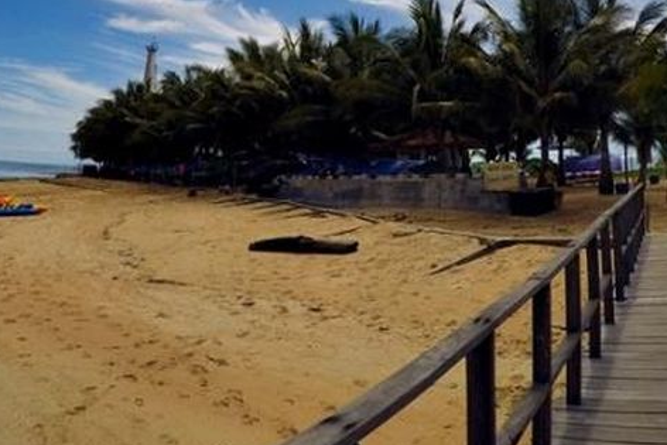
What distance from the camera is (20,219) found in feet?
88.9

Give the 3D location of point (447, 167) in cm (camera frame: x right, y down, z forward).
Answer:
(406, -198, 2838)

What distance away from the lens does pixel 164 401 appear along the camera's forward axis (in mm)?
7222

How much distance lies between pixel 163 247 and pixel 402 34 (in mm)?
14754

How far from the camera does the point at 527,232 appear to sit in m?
16.1

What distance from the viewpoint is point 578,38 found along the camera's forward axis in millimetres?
21574

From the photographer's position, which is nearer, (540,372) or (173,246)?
(540,372)

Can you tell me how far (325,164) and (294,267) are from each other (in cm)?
1942

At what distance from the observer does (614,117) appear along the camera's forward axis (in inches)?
971

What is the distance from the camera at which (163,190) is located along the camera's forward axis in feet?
144

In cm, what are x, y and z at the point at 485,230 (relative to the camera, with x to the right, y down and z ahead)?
(314, 17, 1654)

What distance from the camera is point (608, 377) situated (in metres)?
5.15

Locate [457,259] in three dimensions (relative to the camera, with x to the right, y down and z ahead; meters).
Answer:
(2.08, 0.61, 13.44)

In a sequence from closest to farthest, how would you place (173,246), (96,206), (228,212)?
(173,246), (228,212), (96,206)

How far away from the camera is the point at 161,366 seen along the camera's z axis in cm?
831

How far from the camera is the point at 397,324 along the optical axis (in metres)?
10.1

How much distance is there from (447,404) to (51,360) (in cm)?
424

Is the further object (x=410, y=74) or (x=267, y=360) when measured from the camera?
(x=410, y=74)

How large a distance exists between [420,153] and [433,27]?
693cm

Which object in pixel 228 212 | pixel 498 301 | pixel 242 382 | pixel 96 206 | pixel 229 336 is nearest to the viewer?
pixel 498 301

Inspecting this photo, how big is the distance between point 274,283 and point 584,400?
336 inches

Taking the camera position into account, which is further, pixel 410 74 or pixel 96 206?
pixel 96 206

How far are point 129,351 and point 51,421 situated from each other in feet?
7.10
